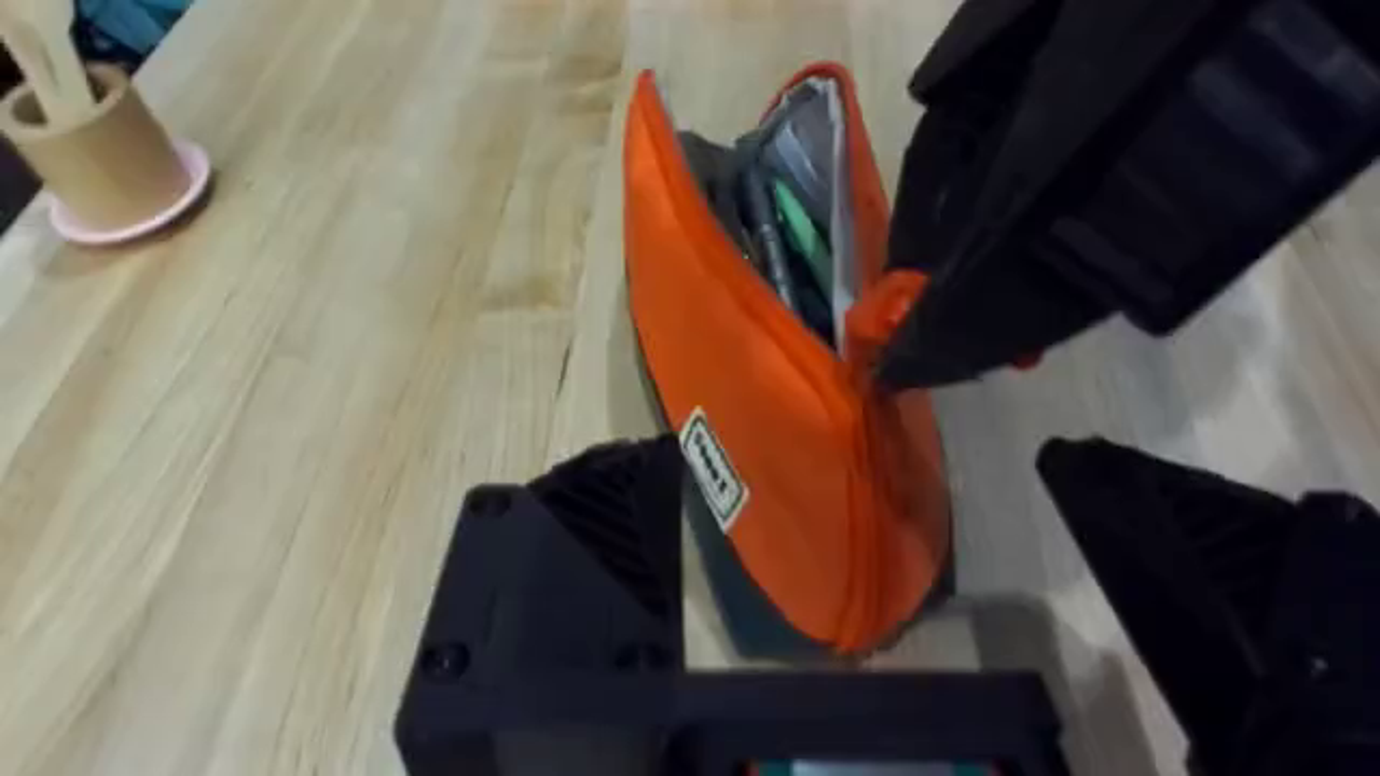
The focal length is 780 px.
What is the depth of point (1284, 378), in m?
0.31
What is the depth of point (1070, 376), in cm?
31.9
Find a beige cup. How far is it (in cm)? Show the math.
Position in the image: (102, 160)
Edge pixels: (44, 181), (147, 109)
Span in the image = √((147 − 44)² + (181 − 109)²) = 126 px
Real span ≈ 5.7 cm
Distance = focal length × real span / span in the image = 780 × 5.7 / 126 = 35.3 cm
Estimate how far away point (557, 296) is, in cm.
36.3
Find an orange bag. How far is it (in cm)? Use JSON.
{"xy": [811, 449], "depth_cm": 20.8}
